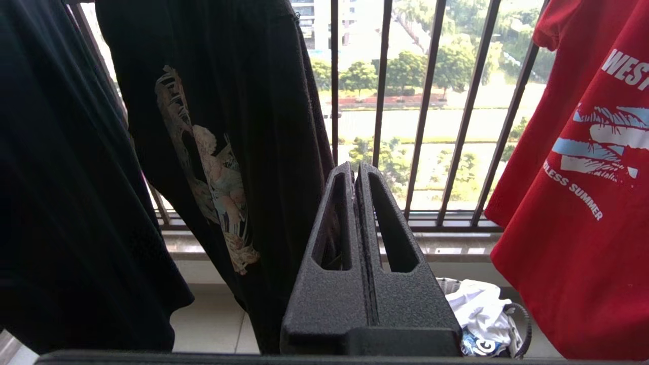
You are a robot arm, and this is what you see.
Is it pixel <490, 179> or pixel <469, 315> that's farther from the camera?
1. pixel <469, 315>
2. pixel <490, 179>
2. pixel <490, 179>
What's the z-distance of pixel <209, 290> from the camera?
1. 90.5 inches
2. 54.2 inches
2. 54.2 inches
I need to know: is pixel <526, 36> nearer the camera than pixel <196, 249> is?
1. Yes
2. No
1. Yes
Estimate the distance from the camera to pixel <338, 143>.
1. 109.4 inches
2. 43.3 inches
3. 68.8 inches
2. 43.3 inches
